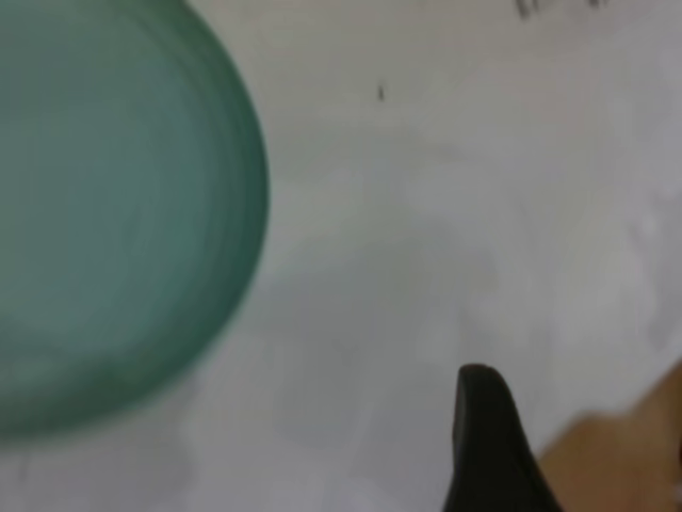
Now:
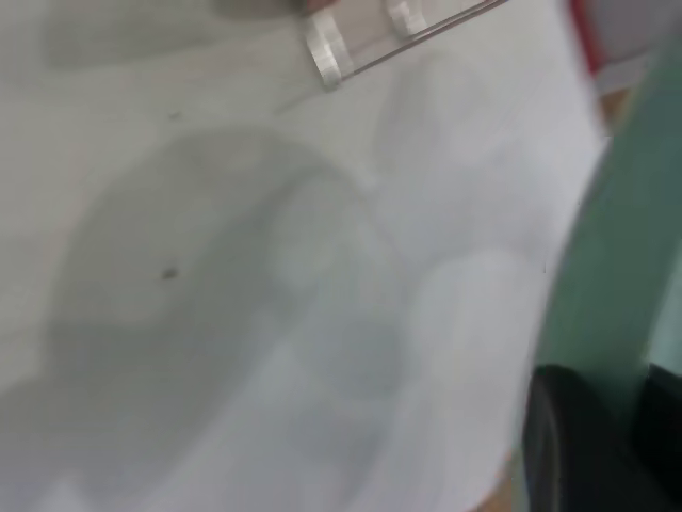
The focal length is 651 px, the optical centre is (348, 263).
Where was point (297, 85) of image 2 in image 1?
[511, 0]
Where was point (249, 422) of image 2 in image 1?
[422, 221]
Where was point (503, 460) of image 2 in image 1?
[644, 386]
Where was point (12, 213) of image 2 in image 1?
[306, 15]
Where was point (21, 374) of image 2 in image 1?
[290, 111]
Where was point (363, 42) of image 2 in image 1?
out of view
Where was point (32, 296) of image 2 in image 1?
[306, 68]
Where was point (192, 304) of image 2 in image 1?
[400, 120]
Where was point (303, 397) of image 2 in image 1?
[466, 227]
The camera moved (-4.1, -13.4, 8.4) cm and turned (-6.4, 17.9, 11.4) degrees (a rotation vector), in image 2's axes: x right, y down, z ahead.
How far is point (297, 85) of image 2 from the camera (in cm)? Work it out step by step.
In image 1: (511, 0)
Lens distortion: small
With the camera's turn undone = (511, 0) rotated by (6.4, -17.9, -11.4) degrees = (244, -92)
Parallax in y = -92 - 85 = -177 px
Pixels from centre = -92 - 263 = -355 px
Depth = (focal length * move down - pixels from centre * move ahead) / parallax = (651 * (-13.4) - (-355) * 8.4) / (-177) = (-8723.4 - (-2982)) / (-177) = -5741.4 / (-177) = 32.4 cm
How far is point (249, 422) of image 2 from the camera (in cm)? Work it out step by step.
In image 1: (422, 221)
Lens distortion: small
With the camera's turn undone = (422, 221) rotated by (6.4, -17.9, -11.4) degrees = (200, 152)
Parallax in y = 152 - 422 = -270 px
Pixels from centre = 152 - 263 = -111 px
Depth = (focal length * move down - pixels from centre * move ahead) / parallax = (651 * (-13.4) - (-111) * 8.4) / (-270) = (-8723.4 - (-932.4)) / (-270) = -7791 / (-270) = 28.9 cm
